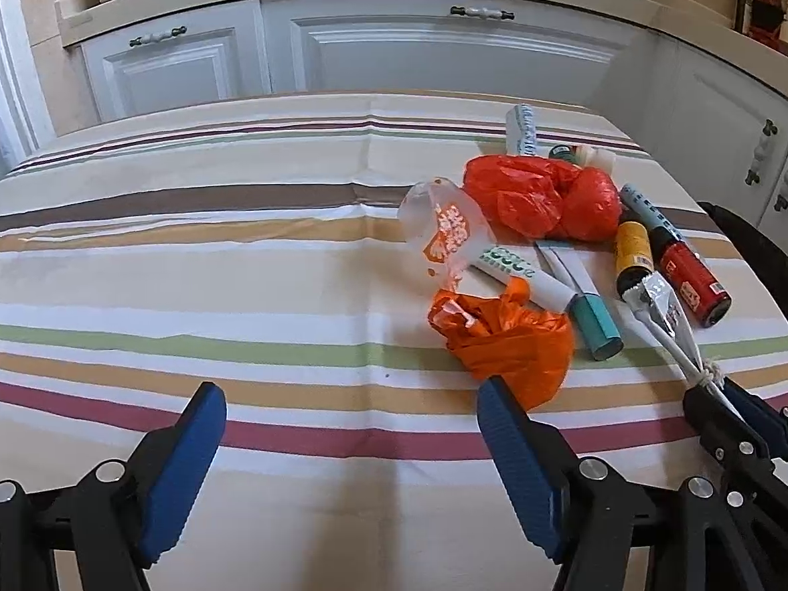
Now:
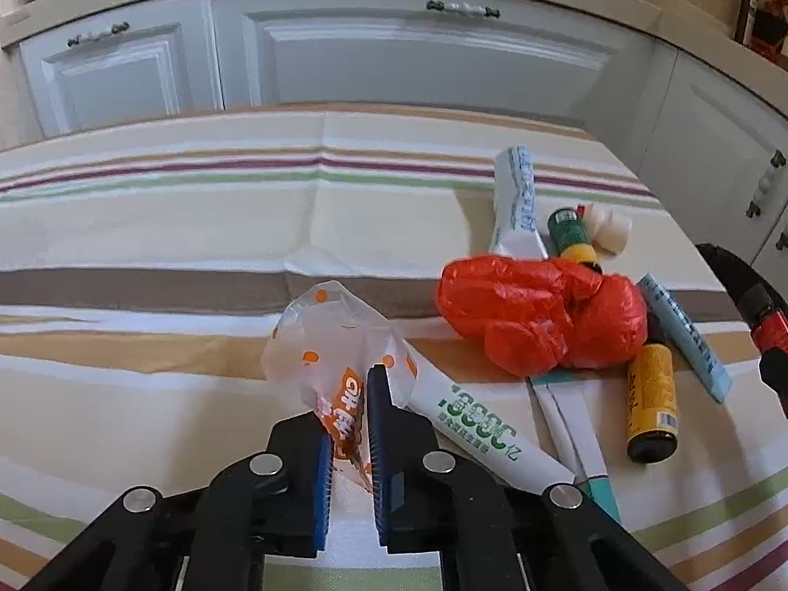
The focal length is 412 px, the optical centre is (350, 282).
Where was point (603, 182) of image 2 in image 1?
[603, 140]
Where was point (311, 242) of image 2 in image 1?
[369, 168]
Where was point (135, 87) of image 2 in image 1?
[193, 84]
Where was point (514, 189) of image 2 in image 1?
[519, 132]
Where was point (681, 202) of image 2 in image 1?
[690, 180]
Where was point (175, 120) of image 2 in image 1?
[245, 100]
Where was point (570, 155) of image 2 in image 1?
[573, 122]
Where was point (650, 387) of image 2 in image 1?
[627, 244]
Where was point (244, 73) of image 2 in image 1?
[292, 73]
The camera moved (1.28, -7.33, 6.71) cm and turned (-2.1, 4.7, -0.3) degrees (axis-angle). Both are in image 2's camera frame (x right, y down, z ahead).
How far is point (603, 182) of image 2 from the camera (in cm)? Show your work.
Same point in image 1: (603, 140)
Lens distortion: too large to triangulate
Estimated depth ≈ 29.6 cm
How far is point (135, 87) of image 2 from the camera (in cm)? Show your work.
Same point in image 1: (193, 84)
Lens distortion: too large to triangulate
Estimated depth ≈ 57.6 cm
